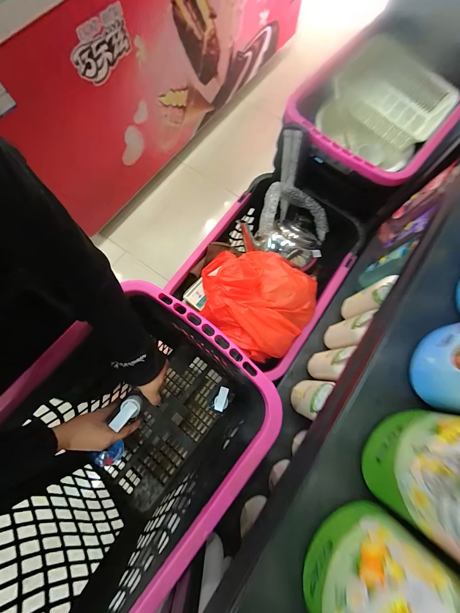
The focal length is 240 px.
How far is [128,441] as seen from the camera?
0.798 meters

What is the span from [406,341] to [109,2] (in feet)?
3.663

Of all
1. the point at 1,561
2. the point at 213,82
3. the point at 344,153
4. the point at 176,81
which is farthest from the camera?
the point at 213,82

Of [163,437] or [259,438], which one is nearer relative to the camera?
[259,438]

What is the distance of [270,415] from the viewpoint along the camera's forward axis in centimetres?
38.6

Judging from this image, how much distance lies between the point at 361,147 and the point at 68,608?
132.4 cm

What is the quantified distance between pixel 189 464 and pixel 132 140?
4.063ft

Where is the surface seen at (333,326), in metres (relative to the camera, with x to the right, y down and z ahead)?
(0.243, 0.047, 0.569)

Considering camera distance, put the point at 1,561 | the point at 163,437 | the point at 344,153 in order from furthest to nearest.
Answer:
the point at 163,437
the point at 344,153
the point at 1,561

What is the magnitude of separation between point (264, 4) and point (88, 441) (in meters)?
1.807

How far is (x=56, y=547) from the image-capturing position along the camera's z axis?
1.666 feet

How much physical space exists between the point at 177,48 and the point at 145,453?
1458mm

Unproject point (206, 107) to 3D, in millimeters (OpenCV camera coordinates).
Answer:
(-119, -1019, 1244)

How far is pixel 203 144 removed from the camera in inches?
53.76

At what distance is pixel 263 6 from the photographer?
3.647ft

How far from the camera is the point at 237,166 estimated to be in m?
1.350

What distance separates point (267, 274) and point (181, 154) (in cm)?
109.6

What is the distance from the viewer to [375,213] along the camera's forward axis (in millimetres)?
703

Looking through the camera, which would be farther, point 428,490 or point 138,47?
point 138,47

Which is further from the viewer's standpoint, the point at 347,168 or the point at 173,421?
the point at 173,421

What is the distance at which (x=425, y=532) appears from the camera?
161 mm

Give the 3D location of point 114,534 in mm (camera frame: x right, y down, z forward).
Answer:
(-287, 569, 606)

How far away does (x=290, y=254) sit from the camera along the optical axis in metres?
0.674
